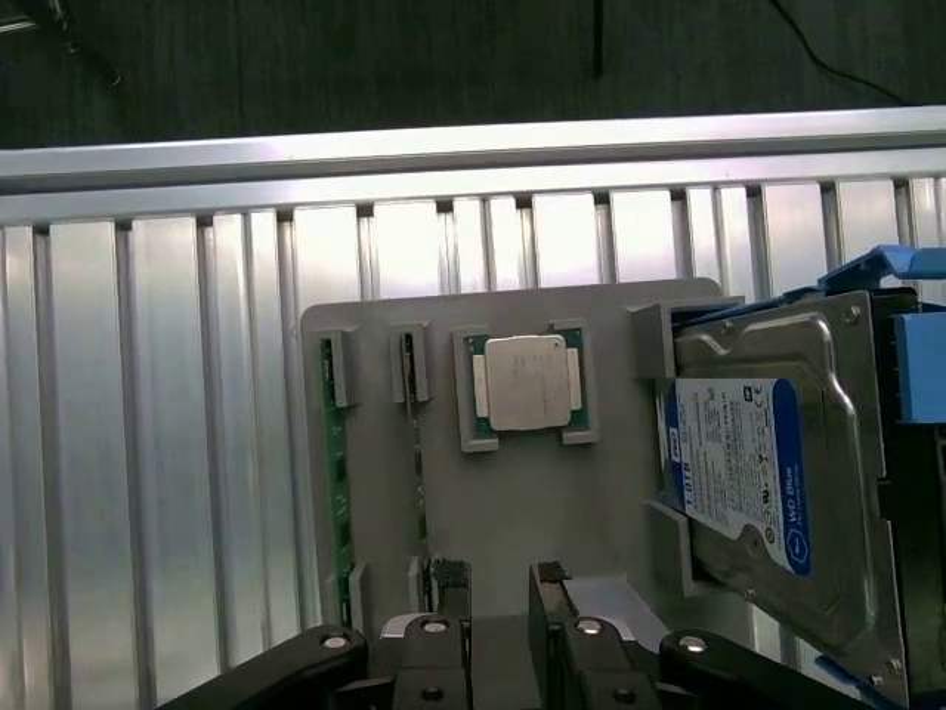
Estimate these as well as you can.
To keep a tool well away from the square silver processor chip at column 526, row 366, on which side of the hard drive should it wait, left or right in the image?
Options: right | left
right
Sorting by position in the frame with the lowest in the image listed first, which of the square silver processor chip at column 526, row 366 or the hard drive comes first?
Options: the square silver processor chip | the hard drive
the hard drive
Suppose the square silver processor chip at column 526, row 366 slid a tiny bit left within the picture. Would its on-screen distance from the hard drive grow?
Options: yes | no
yes
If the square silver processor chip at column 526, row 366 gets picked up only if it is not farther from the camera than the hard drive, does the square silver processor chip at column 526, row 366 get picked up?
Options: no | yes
no
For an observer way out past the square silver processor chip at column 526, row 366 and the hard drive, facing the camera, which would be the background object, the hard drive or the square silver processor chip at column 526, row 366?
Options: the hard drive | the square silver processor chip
the hard drive
